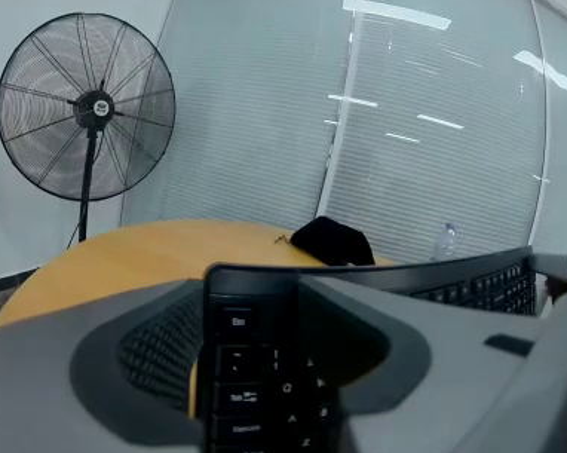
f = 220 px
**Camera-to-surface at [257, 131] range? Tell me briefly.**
86.7 cm, roughly.

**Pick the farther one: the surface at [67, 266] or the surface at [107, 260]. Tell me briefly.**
That's the surface at [107, 260].

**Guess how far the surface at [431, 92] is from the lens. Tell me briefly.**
I'd say 74.2 cm.

